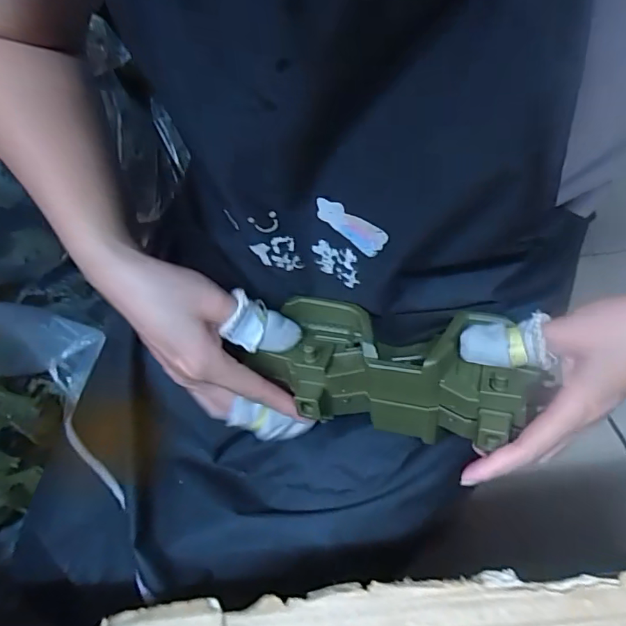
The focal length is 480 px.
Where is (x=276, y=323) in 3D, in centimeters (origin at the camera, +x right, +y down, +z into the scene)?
(-2.1, 0.6, 31.1)

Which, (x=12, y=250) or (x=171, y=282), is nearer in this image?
(x=171, y=282)

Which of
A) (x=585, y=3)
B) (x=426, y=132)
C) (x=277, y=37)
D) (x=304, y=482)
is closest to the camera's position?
(x=585, y=3)

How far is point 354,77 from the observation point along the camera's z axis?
184 millimetres

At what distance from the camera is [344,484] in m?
0.337

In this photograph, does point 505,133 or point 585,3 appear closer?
point 585,3

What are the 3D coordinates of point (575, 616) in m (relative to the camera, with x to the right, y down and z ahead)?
(0.117, 0.134, 0.207)

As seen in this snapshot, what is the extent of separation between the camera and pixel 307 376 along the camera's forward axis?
0.310 metres

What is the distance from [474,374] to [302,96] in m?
0.178

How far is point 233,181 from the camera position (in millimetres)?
254

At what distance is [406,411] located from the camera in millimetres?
301

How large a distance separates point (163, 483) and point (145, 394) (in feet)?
0.228

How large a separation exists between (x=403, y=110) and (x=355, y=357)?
0.162m

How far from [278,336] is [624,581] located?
8.60 inches

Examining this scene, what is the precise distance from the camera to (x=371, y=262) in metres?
0.274

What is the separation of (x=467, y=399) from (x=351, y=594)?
0.379 ft

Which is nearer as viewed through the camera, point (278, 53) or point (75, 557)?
point (278, 53)

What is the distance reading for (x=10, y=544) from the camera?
31.67 inches

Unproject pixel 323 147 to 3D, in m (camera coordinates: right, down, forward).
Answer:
(0.006, -0.077, 0.220)

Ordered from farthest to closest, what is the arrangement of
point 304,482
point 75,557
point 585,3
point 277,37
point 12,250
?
point 12,250, point 75,557, point 304,482, point 277,37, point 585,3

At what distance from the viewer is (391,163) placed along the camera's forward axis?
21.6 cm

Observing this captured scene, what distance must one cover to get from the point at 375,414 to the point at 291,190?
0.152m

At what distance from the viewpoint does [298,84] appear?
0.630ft
